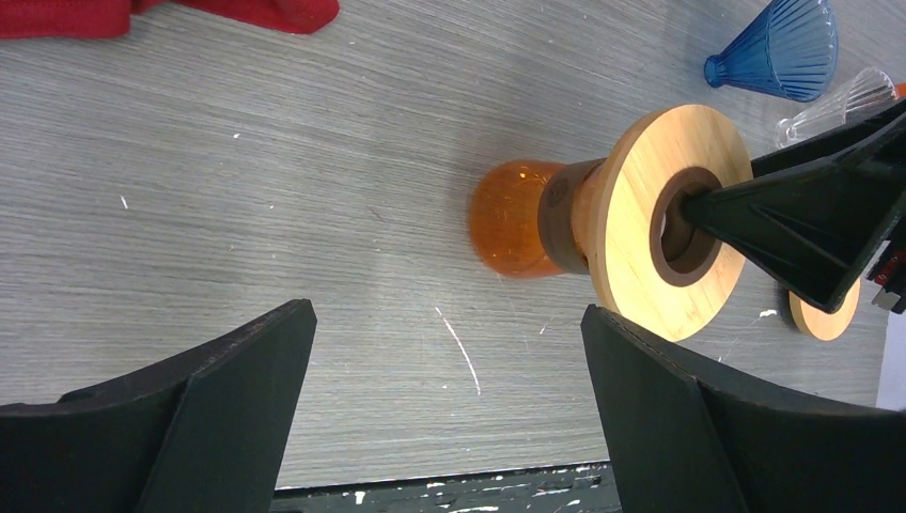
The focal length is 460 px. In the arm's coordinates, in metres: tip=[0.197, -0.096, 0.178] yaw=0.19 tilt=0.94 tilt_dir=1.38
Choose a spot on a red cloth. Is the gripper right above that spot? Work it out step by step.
Red cloth: pixel (55, 21)
Where the gripper would land: (333, 281)
Gap right in the image ≈ -0.136 m
Gap up in the image ≈ 0.130 m
Image right, in the arm's axes = (cos(yaw), sin(yaw)) = (cos(0.19), sin(0.19)) = (0.982, 0.189)
Image up, in the arm's axes = (-sin(yaw), cos(yaw)) = (-0.189, 0.982)
Move = gap right * image right + gap up * image up = -0.136 * (0.982, 0.189) + 0.130 * (-0.189, 0.982) = (-0.158, 0.102) m
New position = tip + move = (0.197, -0.096) + (-0.158, 0.102) = (0.039, 0.006) m
Distance to move = sqrt((-0.158)^2 + 0.102^2) = 0.188 m
Lined up (within 0.02 m)? 0.188 >= 0.02, so no
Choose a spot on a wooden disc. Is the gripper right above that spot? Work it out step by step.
Wooden disc: pixel (684, 139)
Where the gripper would land: (333, 281)
Gap right in the image ≈ 0.138 m
Gap up in the image ≈ 0.074 m
Image right, in the arm's axes = (cos(yaw), sin(yaw)) = (cos(0.19), sin(0.19)) = (0.982, 0.189)
Image up, in the arm's axes = (-sin(yaw), cos(yaw)) = (-0.189, 0.982)
Move = gap right * image right + gap up * image up = 0.138 * (0.982, 0.189) + 0.074 * (-0.189, 0.982) = (0.122, 0.099) m
New position = tip + move = (0.197, -0.096) + (0.122, 0.099) = (0.319, 0.003) m
Distance to move = sqrt(0.122^2 + 0.099^2) = 0.157 m
Lined up (within 0.02 m)? 0.157 >= 0.02, so no
